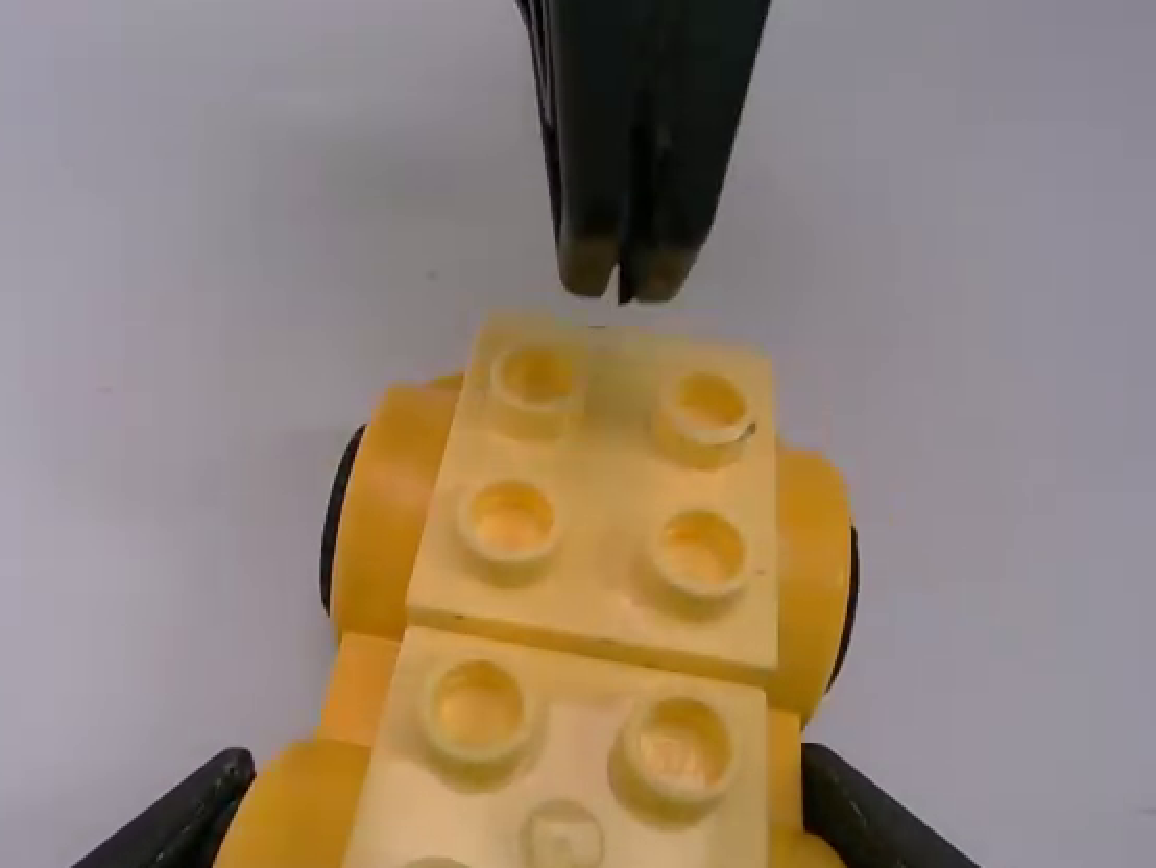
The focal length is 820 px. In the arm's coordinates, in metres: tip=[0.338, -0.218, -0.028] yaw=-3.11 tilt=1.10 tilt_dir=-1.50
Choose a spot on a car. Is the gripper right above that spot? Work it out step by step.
Car: pixel (595, 652)
Spot straight below the gripper: (510, 796)
Offset right in the image ≈ 0.009 m
Offset up in the image ≈ 0.003 m
Image right, in the arm's axes = (cos(yaw), sin(yaw)) = (cos(-3.11), sin(-3.11)) = (-1.000, -0.032)
Image up, in the arm's axes = (-sin(yaw), cos(yaw)) = (0.032, -1.000)
Move = offset right * image right + offset up * image up = 0.009 * (-1.000, -0.032) + 0.003 * (0.032, -1.000) = (-0.009, -0.003) m
Target = tip + move = (0.338, -0.218) + (-0.009, -0.003) = (0.329, -0.221) m
Distance to move = sqrt((-0.009)^2 + (-0.003)^2) = 0.009 m
Lined up (within 0.02 m)? 0.009 < 0.02, so yes
